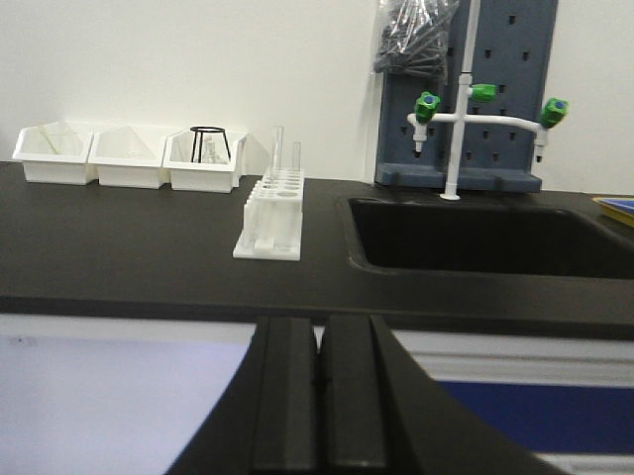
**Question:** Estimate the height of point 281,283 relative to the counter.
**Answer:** It's 0.0 cm up.

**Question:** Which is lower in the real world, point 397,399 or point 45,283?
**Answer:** It's point 45,283.

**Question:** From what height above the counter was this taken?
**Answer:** It's 27.5 cm up.

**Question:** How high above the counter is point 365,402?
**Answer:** Its height is 21.6 cm.

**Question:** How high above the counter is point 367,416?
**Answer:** Its height is 21.6 cm.

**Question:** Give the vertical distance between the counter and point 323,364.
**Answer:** Its height is 21.6 cm.

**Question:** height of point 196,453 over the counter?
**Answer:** Its height is 21.9 cm.

